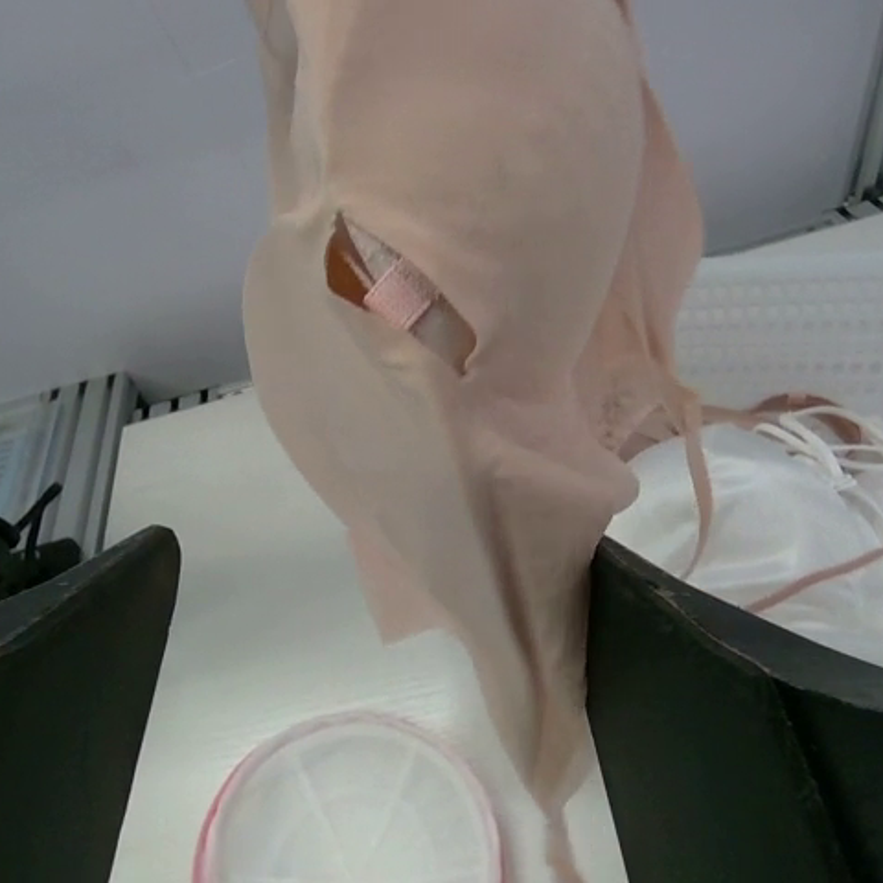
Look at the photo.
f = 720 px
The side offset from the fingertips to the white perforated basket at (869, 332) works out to 30.3 cm right.
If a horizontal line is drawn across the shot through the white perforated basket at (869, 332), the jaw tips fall below it.
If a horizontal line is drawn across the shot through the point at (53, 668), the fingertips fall above it.
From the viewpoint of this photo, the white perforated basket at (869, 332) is 43.9 cm away.
